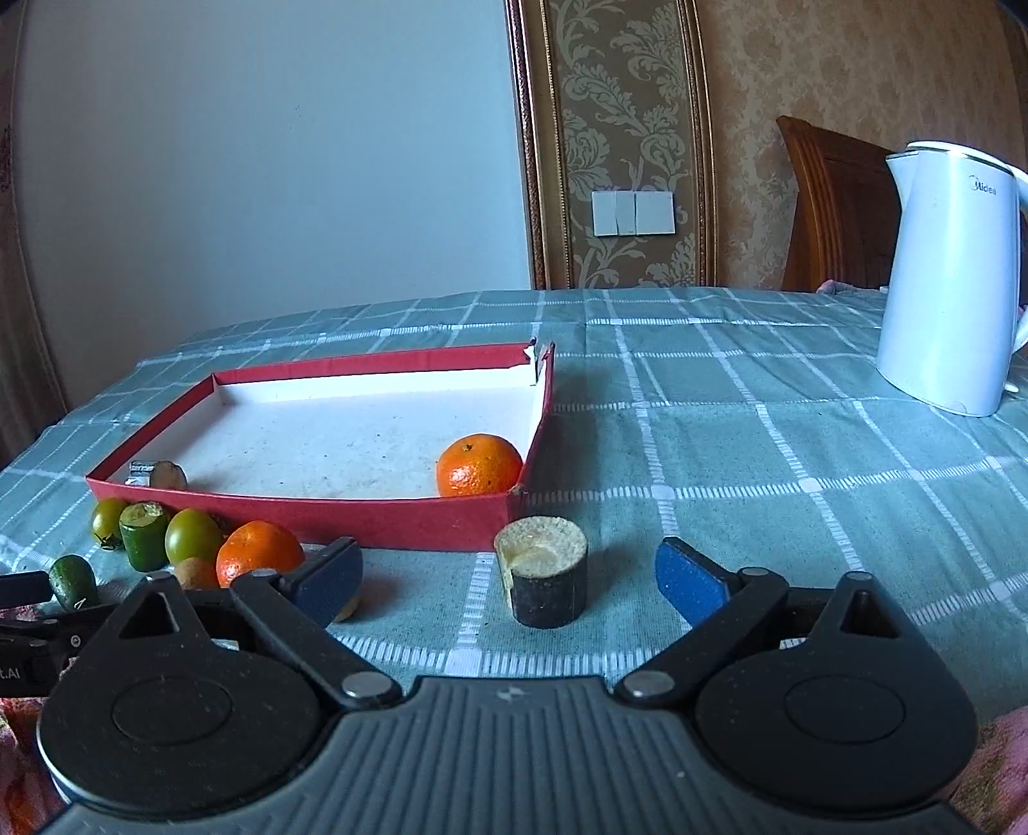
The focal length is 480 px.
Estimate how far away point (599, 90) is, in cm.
71.7
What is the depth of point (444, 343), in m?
0.496
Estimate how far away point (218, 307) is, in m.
0.862
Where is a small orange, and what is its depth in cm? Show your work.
Location: (476, 465)
Opposite edges: (436, 467), (521, 460)
Apparent span = √((521 − 436)² + (467 − 460)²) = 85 px
Real span ≈ 4.1 cm
Distance from the camera = focal length × real span / apparent span = 480 × 4.1 / 85 = 23.2 cm
